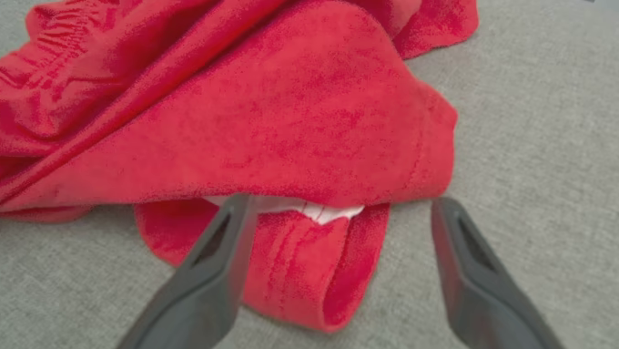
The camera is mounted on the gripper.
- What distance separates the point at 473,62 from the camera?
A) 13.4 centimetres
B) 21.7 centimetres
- B) 21.7 centimetres
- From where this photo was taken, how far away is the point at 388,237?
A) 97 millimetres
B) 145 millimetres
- B) 145 millimetres
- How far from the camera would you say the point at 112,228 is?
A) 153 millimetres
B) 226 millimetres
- A) 153 millimetres
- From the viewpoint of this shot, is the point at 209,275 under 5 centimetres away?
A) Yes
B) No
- B) No
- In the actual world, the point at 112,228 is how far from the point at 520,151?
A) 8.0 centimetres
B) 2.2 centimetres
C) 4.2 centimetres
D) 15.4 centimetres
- D) 15.4 centimetres
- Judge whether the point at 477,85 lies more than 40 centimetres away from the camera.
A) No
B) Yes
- A) No
